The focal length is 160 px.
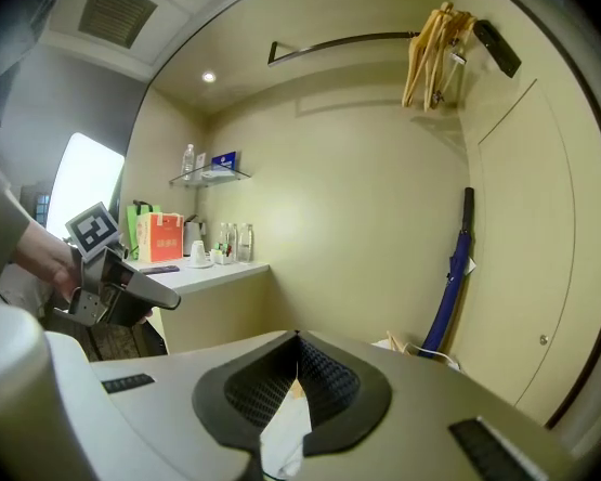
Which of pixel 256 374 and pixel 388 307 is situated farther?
pixel 388 307

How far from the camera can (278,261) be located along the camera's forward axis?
84.7 cm

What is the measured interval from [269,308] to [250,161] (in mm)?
868

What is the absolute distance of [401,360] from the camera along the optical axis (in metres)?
0.061

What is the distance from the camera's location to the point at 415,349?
531 millimetres

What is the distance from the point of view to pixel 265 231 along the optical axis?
0.878 m

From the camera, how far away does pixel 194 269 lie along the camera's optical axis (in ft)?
2.107

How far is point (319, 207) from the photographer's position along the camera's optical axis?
74.8cm

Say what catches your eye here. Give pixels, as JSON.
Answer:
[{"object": "rail", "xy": [352, 40]}]

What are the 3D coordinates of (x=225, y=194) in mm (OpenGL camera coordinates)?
(-491, 306, -1010)

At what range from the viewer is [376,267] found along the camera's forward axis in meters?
0.649

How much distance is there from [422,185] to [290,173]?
608 millimetres

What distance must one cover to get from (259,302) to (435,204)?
94.4cm

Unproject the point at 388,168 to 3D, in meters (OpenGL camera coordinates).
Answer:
(0.369, 0.306, -0.619)

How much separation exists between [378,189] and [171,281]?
86.2cm

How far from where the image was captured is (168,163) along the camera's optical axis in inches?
35.74

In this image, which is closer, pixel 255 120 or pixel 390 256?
pixel 390 256

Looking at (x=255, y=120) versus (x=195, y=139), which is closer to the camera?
(x=255, y=120)
